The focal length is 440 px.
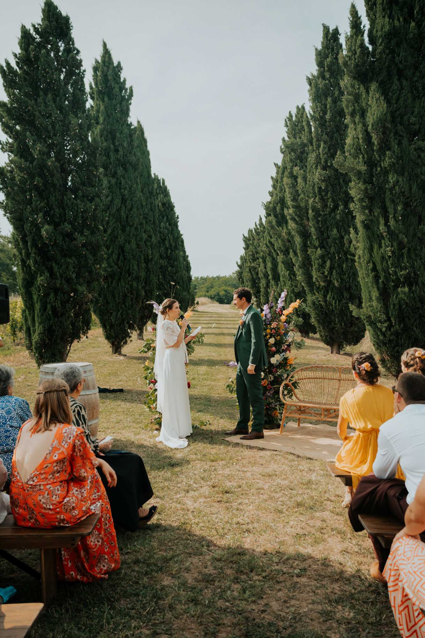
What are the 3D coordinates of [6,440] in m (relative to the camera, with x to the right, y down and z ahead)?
(-1.60, 0.94, 3.43)

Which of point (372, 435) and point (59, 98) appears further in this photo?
point (59, 98)

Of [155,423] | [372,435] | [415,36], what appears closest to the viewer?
[372,435]

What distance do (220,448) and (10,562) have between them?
3177mm

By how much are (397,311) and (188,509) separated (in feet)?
20.8

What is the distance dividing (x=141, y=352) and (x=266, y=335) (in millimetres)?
2244

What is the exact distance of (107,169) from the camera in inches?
592

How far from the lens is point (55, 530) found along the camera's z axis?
9.20ft

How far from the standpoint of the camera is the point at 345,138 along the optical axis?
14.4 meters

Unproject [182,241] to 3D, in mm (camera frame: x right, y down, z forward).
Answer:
(-1618, -4174, 23812)

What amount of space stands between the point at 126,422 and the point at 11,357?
9008mm

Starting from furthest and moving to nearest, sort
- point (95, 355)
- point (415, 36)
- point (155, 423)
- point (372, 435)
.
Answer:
1. point (95, 355)
2. point (415, 36)
3. point (155, 423)
4. point (372, 435)

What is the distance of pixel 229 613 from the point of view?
2824 millimetres

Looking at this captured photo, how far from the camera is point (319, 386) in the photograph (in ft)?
24.7

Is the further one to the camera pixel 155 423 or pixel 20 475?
pixel 155 423

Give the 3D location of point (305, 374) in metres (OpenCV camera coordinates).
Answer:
(1.65, 0.99, 7.85)

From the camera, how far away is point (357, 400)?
394 centimetres

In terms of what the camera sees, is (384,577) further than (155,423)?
No

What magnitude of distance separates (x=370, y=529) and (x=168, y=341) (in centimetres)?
439

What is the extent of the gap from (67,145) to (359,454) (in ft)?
32.6

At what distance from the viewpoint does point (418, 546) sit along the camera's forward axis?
2.30m

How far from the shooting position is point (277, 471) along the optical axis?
17.3 feet

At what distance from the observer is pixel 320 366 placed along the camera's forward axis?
278 inches
